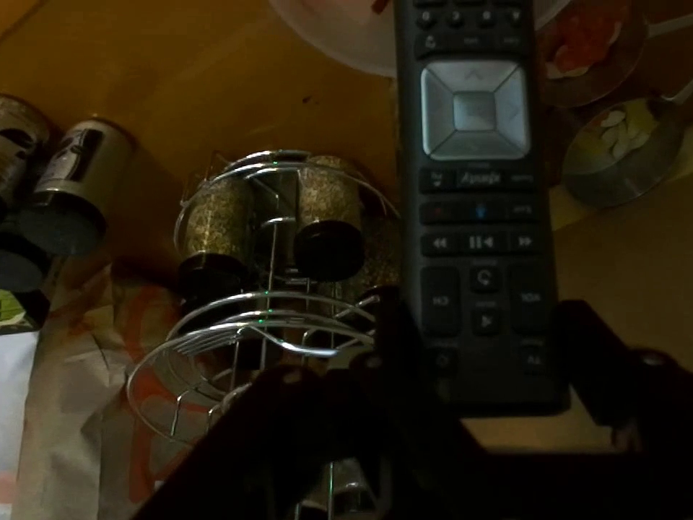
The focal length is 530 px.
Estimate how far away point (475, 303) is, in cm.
15.9
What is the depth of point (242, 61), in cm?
34.2
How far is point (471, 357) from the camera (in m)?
0.156
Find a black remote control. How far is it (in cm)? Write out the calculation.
Position in the image: (478, 237)
Edges: (403, 213), (547, 200)
Span in the image = √((547 − 403)² + (213 − 200)²) = 145 px
Real span ≈ 4.5 cm
Depth = focal length × real span ÷ span in the image = 530 × 4.5 ÷ 145 = 16.4 cm
